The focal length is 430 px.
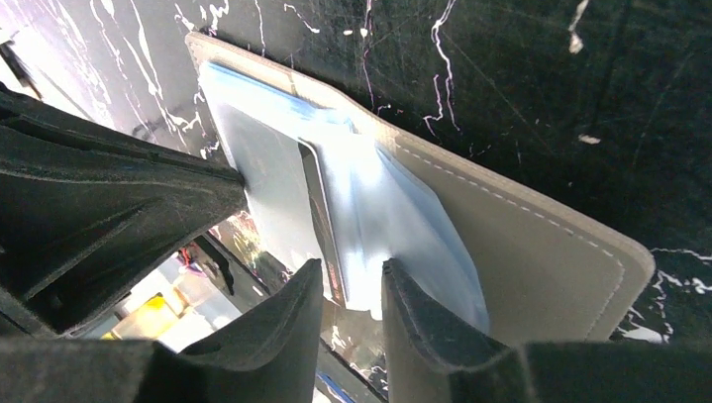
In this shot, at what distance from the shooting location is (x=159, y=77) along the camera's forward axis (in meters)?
0.213

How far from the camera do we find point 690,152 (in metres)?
0.067

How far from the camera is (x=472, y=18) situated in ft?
0.262

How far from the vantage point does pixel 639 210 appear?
7.9 cm

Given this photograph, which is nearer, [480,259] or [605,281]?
[605,281]

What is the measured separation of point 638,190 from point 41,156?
0.139m

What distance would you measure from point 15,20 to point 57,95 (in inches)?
4.04

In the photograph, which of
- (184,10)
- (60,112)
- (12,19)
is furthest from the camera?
(12,19)

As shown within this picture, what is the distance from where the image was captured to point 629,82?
0.068 m

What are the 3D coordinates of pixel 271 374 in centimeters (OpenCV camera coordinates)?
(-1.2, 2.5, 6.2)

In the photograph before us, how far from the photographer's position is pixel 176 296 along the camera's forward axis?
0.854 meters

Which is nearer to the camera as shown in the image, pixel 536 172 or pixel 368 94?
pixel 536 172

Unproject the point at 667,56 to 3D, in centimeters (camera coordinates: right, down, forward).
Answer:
(4.5, -2.1, 6.2)

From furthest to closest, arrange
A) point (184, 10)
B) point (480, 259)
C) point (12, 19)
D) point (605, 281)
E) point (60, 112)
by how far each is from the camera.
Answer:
point (12, 19)
point (184, 10)
point (60, 112)
point (480, 259)
point (605, 281)

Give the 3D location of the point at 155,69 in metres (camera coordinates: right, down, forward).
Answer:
(-0.098, -0.064, 0.209)

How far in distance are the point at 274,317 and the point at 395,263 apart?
0.054m

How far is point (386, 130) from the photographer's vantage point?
0.364 ft

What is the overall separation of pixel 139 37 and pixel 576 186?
0.652 feet

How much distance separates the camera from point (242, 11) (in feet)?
0.425

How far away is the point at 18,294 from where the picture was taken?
0.121 meters

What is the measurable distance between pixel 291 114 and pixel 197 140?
11.7 centimetres

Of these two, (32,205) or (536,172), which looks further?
(32,205)
